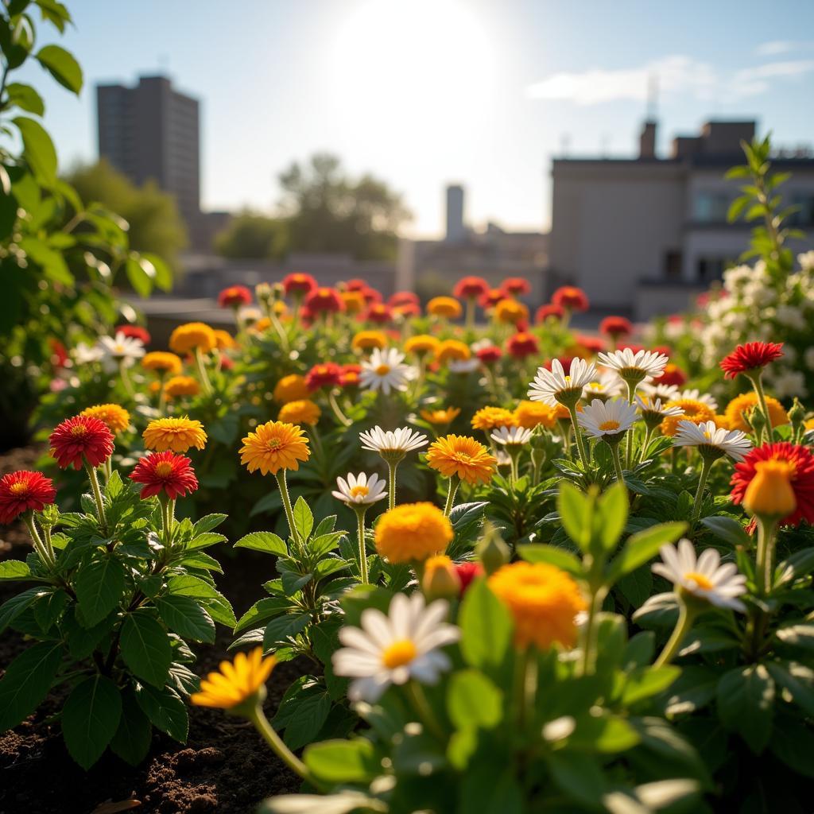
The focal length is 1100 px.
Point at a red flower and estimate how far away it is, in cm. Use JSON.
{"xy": [165, 474], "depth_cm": 80.0}
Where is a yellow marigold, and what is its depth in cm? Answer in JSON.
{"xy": [540, 603], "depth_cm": 56.8}
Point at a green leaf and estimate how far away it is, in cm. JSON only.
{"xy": [91, 719], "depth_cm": 82.7}
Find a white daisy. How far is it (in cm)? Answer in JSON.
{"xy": [395, 646], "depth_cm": 56.7}
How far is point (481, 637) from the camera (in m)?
0.575
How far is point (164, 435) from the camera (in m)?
0.864
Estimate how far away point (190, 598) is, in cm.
83.8
